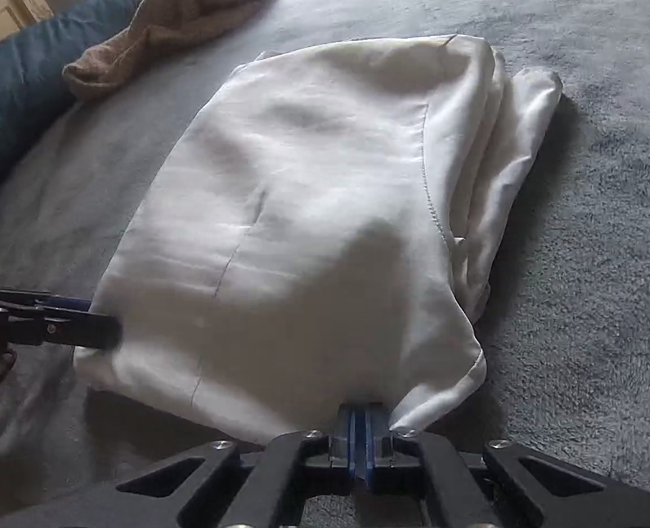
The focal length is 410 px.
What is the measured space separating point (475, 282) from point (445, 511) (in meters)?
0.105

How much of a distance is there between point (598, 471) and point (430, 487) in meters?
0.070

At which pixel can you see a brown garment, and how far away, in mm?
(174,20), 598 mm

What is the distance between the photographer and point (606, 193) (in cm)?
15.5

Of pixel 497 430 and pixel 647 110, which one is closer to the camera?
pixel 497 430

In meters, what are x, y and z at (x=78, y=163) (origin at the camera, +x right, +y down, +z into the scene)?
(-0.296, -0.127, 0.428)

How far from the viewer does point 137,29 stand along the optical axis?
61.1cm

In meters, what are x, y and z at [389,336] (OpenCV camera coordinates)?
(0.022, 0.025, 0.142)

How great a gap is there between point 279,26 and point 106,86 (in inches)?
12.33

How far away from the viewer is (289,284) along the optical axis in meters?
0.158

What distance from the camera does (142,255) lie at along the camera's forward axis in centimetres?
20.3

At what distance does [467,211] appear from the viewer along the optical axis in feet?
0.553

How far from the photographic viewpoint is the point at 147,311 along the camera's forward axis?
19.1 cm

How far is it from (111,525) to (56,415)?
222 millimetres

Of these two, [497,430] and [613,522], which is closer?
[613,522]

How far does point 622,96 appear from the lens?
190mm

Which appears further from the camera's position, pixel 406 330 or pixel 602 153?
pixel 602 153

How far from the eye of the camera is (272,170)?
211 millimetres
